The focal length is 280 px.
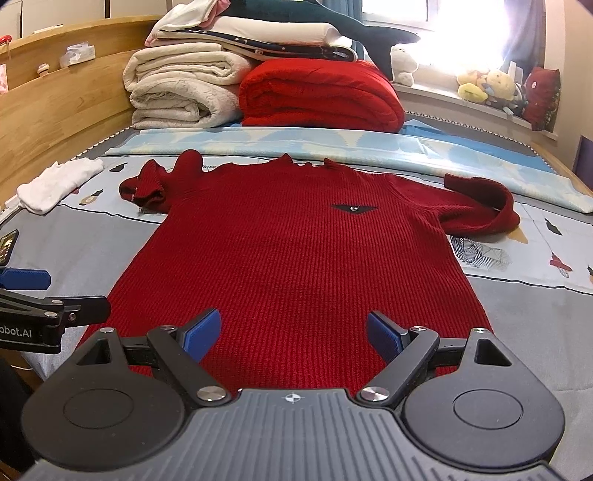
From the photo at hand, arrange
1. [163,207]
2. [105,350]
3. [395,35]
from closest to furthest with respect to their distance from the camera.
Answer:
[105,350]
[163,207]
[395,35]

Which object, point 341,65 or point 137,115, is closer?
point 341,65

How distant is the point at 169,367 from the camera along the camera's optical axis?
0.067 m

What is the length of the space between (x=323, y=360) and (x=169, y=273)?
0.233 m

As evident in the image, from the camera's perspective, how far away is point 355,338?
27.9cm

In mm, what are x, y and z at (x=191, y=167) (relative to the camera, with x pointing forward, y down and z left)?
(544, -172, 218)

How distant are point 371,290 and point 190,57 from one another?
3.475 feet

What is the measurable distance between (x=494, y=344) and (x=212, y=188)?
0.536m

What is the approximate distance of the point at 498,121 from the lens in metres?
1.010

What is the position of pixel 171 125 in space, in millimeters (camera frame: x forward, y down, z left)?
(970, -500, 499)

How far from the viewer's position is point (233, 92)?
904mm

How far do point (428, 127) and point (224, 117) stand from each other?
77.5 cm

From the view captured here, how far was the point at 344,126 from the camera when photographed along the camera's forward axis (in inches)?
33.60

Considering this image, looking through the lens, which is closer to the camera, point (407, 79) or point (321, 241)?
point (321, 241)

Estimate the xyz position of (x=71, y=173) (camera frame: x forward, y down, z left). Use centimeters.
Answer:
(62.3, -23.0, 68.1)

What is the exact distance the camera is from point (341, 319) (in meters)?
0.299

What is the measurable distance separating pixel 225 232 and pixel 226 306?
147 mm

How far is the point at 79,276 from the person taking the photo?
14.03 inches

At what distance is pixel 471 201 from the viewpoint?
50.2 cm

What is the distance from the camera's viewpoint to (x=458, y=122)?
3.610ft

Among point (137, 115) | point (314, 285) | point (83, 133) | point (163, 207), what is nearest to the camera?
point (314, 285)

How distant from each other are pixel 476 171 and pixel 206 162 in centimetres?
75.2

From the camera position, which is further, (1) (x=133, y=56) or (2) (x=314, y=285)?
(1) (x=133, y=56)
